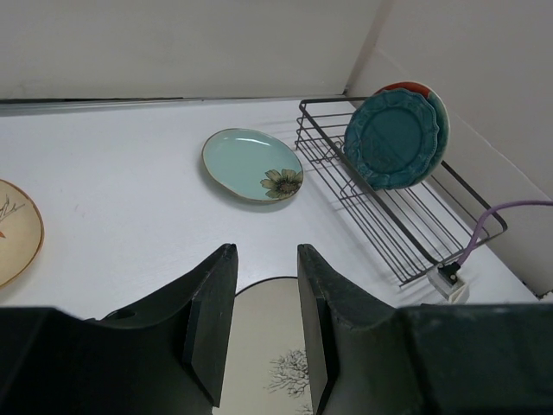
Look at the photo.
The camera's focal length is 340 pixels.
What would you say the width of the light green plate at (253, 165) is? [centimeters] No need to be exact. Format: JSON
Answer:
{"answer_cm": 20}
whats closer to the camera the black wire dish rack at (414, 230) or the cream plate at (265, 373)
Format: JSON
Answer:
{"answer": "cream plate"}
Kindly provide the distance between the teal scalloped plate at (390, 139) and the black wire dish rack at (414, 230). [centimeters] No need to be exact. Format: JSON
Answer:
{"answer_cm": 20}
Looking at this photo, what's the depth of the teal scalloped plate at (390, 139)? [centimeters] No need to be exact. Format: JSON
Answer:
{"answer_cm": 70}
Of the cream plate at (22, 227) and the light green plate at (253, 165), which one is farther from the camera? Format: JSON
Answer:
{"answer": "light green plate"}
